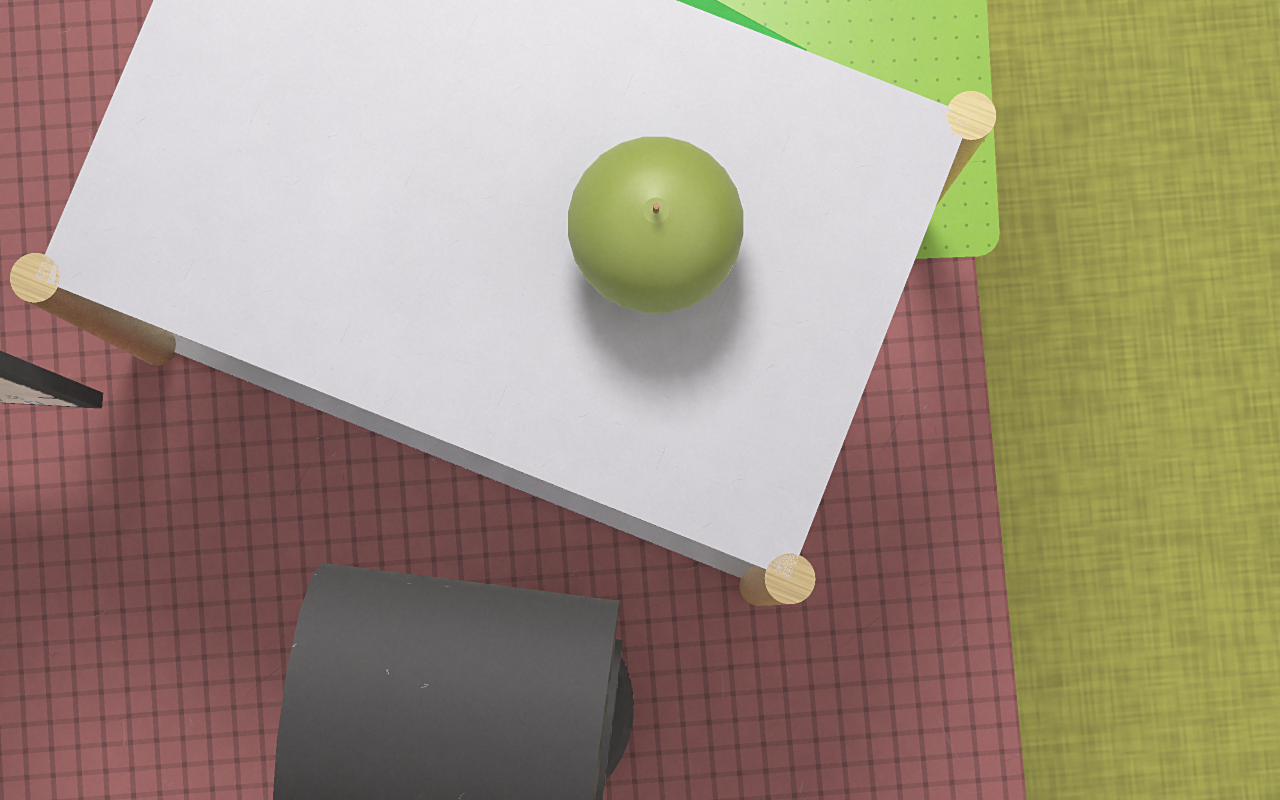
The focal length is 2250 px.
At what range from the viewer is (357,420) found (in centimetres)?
120.4

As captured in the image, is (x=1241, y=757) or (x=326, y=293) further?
(x=1241, y=757)

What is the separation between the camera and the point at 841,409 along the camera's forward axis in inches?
37.86

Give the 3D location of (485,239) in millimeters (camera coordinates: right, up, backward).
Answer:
(-66, 69, -969)

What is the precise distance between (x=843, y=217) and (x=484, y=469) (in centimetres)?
31.0

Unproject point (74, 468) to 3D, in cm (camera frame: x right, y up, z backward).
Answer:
(-30.3, -3.7, -120.7)

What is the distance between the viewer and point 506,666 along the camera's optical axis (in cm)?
64.8

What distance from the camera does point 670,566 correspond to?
1202 mm

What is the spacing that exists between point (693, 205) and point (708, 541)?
5.83 inches

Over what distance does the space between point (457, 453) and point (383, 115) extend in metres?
0.274

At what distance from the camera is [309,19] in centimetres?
97.8

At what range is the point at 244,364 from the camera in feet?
3.960

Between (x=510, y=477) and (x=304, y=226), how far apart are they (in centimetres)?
27.0

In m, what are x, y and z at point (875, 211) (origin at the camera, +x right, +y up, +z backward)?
(0.101, 0.081, -0.970)

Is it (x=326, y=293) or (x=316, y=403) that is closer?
(x=326, y=293)

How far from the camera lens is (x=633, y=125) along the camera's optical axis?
3.193 feet

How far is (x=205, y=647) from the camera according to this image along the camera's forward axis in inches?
47.18

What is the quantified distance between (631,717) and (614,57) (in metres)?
0.364

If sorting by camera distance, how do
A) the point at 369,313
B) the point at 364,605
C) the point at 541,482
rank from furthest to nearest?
the point at 541,482
the point at 369,313
the point at 364,605

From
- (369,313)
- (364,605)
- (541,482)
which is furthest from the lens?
(541,482)

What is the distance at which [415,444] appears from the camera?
47.35 inches

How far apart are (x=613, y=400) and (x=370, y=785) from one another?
342 mm
